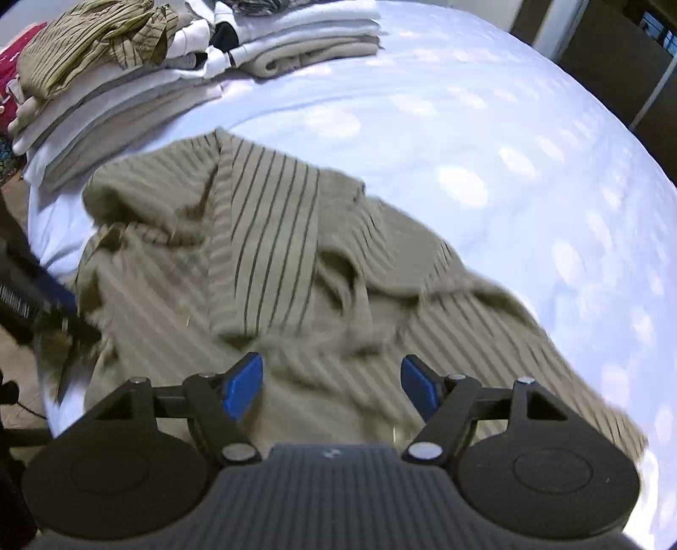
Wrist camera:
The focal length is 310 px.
> Range to the surface at (487, 290) (mm)? Digits only.
264
> What depth does the camera see the surface at (310, 264) at (mm)? Digits only.
253
> What depth does the camera see the surface at (390, 128) at (mm)? Digits only.
381
> How far does the surface at (328, 61) lie from the point of view of this shot (mm)? Digits only.
456
> Is it the case that the surface at (465, 130) is closer to the camera than the surface at (203, 270)?
No.
> Judging from the image, how far is the surface at (328, 61) from the surface at (478, 260) (mm)? Digits only.
428
